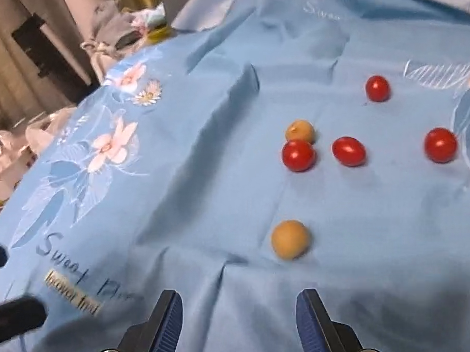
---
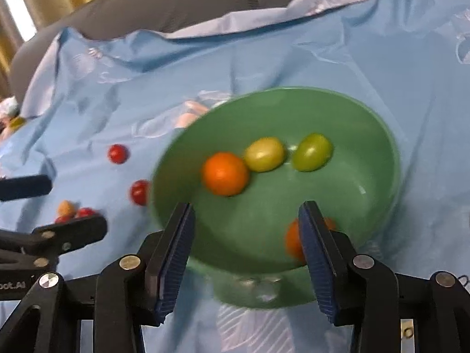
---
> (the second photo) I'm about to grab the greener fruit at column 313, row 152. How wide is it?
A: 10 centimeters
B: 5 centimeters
B: 5 centimeters
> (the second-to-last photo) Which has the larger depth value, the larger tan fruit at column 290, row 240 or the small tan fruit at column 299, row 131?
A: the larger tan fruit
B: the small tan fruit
B: the small tan fruit
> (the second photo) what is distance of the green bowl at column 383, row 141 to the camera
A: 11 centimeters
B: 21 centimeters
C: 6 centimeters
B: 21 centimeters
